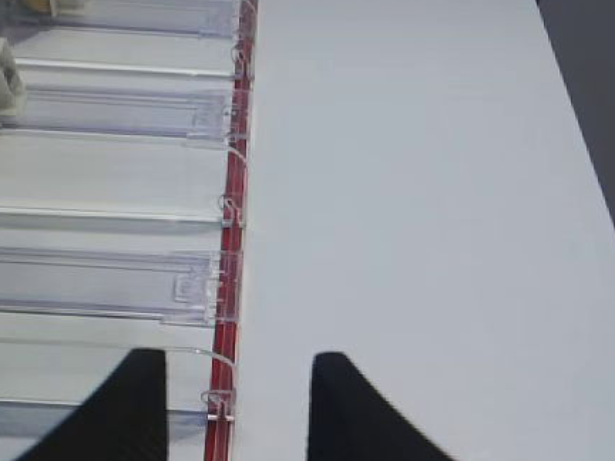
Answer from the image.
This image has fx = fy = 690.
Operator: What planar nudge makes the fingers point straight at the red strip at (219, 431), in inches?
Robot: Shift 0.4 inches to the left and 4.5 inches down.
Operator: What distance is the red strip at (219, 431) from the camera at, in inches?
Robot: That's 11.7 inches.
